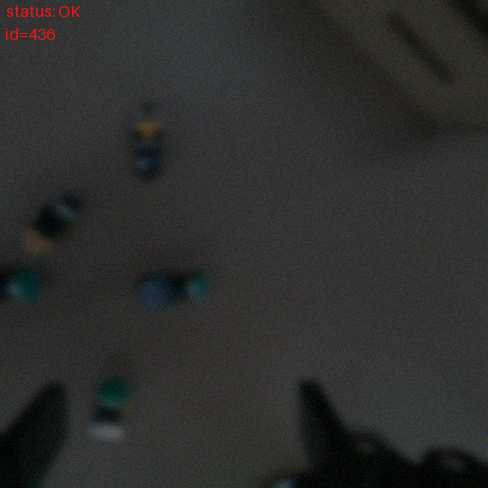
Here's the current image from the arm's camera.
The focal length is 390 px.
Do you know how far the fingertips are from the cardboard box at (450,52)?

about 341 millimeters

